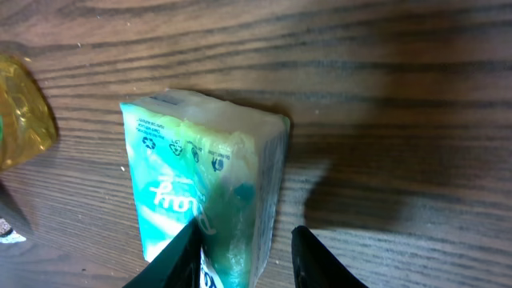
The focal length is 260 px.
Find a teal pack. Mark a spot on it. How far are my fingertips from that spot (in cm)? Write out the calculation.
Where the fingertips would meet: pixel (253, 238), depth ≈ 9.5 cm
Teal pack: pixel (206, 143), depth ≈ 7.3 cm
Ahead = object depth - fingertip depth = 7.3 - 9.5 = -2.2 cm
Right of the fingertips ≈ -1.3 cm
Down from the fingertips ≈ -3.5 cm
Total distance = sqrt(ahead^2 + right^2 + down^2) = sqrt((-2.2)^2 + (-1.3)^2 + (-3.5)^2) = 4.3 cm
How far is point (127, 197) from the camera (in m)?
0.144
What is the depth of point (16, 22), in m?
0.126
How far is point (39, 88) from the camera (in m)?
0.138
